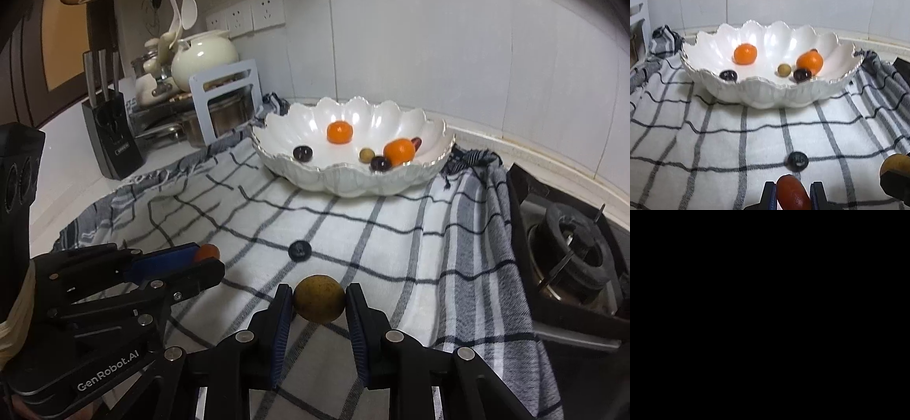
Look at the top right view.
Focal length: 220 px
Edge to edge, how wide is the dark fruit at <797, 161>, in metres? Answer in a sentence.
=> The real-world width of the dark fruit at <797, 161> is close to 0.022 metres.
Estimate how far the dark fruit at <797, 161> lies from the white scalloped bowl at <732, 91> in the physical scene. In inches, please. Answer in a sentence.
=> A string stretched from the white scalloped bowl at <732, 91> to the dark fruit at <797, 161> would measure 4.2 inches.
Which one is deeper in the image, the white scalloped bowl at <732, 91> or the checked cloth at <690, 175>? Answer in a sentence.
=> Of the checked cloth at <690, 175> and the white scalloped bowl at <732, 91>, the one sitting further away is the white scalloped bowl.
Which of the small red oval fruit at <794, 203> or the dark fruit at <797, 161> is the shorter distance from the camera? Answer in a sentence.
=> Out of the small red oval fruit at <794, 203> and the dark fruit at <797, 161>, closest to the camera is the small red oval fruit.
